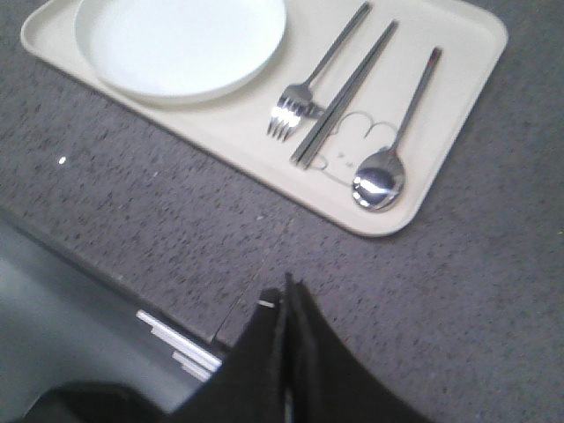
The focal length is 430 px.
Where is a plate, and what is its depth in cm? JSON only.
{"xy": [181, 42], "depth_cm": 39.5}
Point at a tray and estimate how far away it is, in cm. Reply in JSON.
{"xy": [458, 98], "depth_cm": 37.5}
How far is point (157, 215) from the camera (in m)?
0.315
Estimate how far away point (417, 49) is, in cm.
40.2
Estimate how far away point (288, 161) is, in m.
0.340
